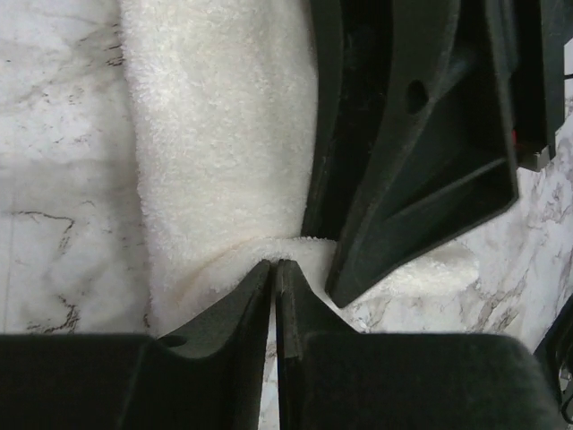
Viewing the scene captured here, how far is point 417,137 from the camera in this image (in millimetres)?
110

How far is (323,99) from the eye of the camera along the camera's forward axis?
0.494 ft

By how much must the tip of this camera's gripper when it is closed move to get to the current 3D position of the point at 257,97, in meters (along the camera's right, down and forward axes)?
(-0.006, -0.066, 0.001)

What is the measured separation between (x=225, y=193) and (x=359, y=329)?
0.353ft

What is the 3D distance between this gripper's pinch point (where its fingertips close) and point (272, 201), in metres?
0.026

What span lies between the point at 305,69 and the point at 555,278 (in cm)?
37.3

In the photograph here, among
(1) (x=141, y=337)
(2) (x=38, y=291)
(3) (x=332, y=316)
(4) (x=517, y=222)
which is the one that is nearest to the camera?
(1) (x=141, y=337)

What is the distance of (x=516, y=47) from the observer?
0.354ft

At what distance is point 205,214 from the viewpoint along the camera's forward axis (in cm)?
13.8

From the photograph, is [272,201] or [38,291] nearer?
[38,291]

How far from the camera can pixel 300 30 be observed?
160mm

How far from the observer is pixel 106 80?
123 mm

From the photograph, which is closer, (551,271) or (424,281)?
(424,281)

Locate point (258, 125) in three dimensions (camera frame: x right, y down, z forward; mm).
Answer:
(-11, -34, 150)

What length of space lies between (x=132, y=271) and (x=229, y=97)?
71mm

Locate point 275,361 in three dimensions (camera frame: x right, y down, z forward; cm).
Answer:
(-0.5, 6.3, 16.7)

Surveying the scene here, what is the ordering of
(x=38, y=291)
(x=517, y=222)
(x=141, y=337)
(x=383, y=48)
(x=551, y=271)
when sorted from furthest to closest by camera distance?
(x=551, y=271) > (x=517, y=222) > (x=383, y=48) > (x=38, y=291) > (x=141, y=337)

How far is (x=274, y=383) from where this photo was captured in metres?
0.166

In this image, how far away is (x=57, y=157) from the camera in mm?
115

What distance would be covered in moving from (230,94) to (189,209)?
1.79 inches

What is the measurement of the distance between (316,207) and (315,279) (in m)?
0.029

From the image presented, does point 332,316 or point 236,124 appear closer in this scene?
point 332,316

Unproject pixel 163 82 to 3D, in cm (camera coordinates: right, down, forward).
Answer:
(-4.1, -4.4, 12.9)

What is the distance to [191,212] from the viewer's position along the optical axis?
0.441 feet

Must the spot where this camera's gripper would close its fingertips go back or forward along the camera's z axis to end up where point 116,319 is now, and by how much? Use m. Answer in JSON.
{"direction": "back", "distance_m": 0.023}

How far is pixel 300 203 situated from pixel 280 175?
1.5 centimetres

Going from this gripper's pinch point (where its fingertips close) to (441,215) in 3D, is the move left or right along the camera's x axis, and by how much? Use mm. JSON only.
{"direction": "right", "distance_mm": 63}
